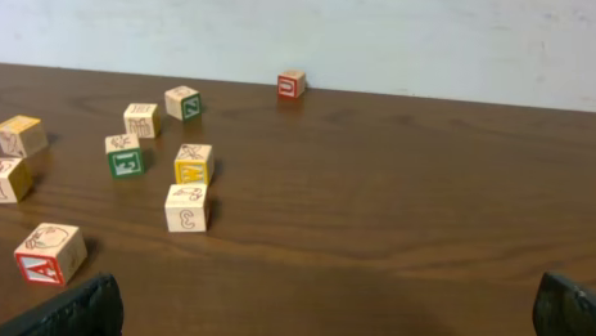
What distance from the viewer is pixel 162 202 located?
15.01 inches

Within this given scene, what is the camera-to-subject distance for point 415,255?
0.337 meters

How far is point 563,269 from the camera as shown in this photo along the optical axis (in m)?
0.328

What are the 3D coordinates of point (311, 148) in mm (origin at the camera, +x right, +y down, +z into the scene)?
(16, -22, 471)

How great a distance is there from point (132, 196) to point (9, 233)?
9.5 centimetres

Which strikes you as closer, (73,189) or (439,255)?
(439,255)

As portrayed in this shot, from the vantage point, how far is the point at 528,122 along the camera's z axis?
1.798 feet

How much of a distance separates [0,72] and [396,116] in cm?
55.8

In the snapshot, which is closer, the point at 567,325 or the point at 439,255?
the point at 567,325

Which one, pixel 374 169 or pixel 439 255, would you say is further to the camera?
pixel 374 169

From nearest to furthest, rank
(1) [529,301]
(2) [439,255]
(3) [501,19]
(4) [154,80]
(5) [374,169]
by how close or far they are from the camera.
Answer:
1. (1) [529,301]
2. (2) [439,255]
3. (5) [374,169]
4. (3) [501,19]
5. (4) [154,80]

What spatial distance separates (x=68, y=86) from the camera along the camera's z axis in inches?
22.69

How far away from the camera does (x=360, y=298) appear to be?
0.301 metres

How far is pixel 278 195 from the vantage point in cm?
39.9

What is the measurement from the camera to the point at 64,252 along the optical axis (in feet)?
0.972

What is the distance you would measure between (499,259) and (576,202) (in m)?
0.139

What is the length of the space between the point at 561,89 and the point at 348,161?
1.187 ft

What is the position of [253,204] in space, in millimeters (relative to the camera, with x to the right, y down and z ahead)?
(-40, 33, 386)

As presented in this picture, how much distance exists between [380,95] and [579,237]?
0.320 meters

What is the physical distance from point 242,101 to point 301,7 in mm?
147

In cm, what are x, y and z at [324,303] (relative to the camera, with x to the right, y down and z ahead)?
(1.9, 9.5, 29.6)

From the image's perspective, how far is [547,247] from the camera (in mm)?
349

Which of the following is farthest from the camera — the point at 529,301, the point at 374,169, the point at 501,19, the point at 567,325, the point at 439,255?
the point at 501,19
